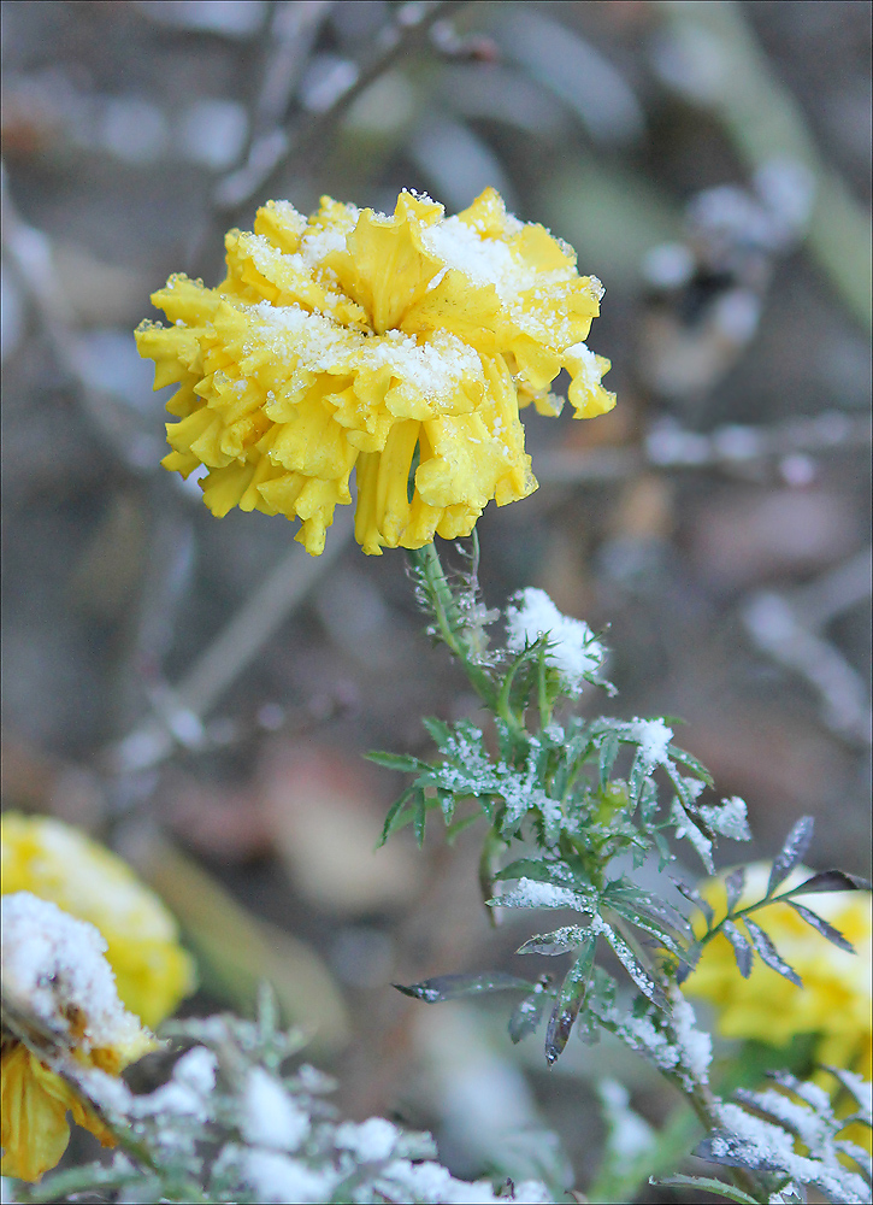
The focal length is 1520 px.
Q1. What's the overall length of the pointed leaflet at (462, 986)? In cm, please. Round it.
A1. 2 centimeters

